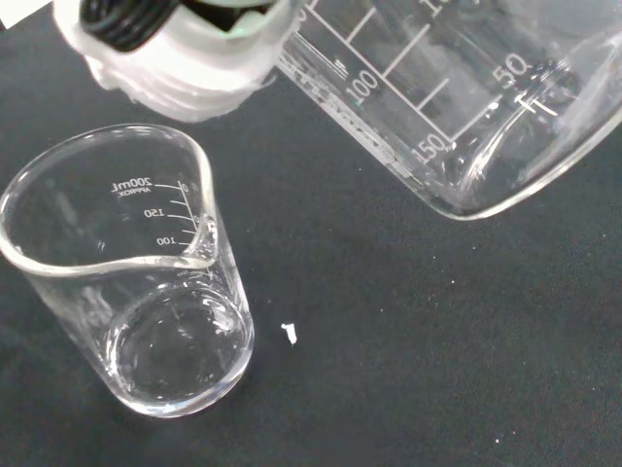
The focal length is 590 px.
Prompt: camera to the spot at 283,346 distance pls
In inches, please.
Response: 10.2 in

Prompt: camera to the spot at 371,298 distance pls
In inches, please.
Response: 10.8 in

Prompt: camera to the spot at 156,142 distance pls
In inches, please.
Response: 8.4 in

Prompt: camera to the spot at 532,259 distance pls
In inches, please.
Response: 11.1 in

Prompt: camera to the spot at 6,67 distance pls
In inches, please.
Response: 17.1 in

Prompt: camera to the spot at 330,243 distance pls
In inches, please.
Response: 11.7 in

